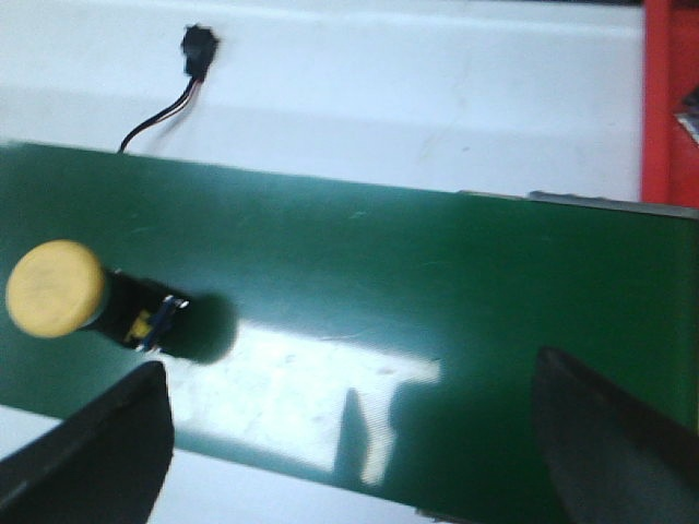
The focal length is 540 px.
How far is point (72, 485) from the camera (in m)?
0.08
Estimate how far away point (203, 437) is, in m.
0.25
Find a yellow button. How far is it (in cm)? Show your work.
Location: (57, 281)
Edges: (55, 240), (55, 336)
Span in pixels = 336 - 240 = 96 px
Actual span ≈ 3.6 cm
Depth = focal length × actual span / span in pixels = 540 × 3.6 / 96 = 20.2 cm
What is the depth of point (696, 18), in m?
0.34
